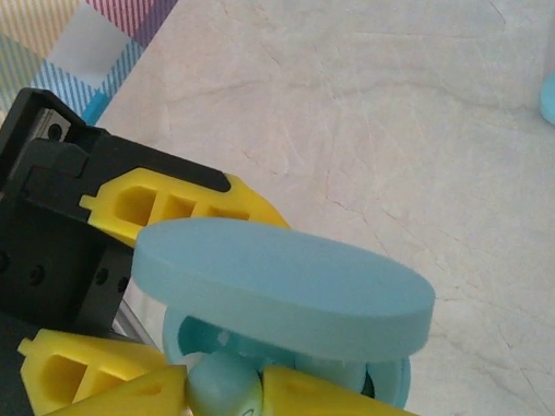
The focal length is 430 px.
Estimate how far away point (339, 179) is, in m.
0.379
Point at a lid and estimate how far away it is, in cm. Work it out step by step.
Location: (283, 285)
Endpoints: (134, 254), (430, 323)
Size in pixels = √((430 - 134)² + (323 - 254)²) = 304 px
True size ≈ 5.3 cm
Depth = focal length · true size / size in pixels = 430 · 5.3 / 304 = 7.5 cm
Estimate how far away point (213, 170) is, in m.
0.116
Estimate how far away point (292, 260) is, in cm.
7.7
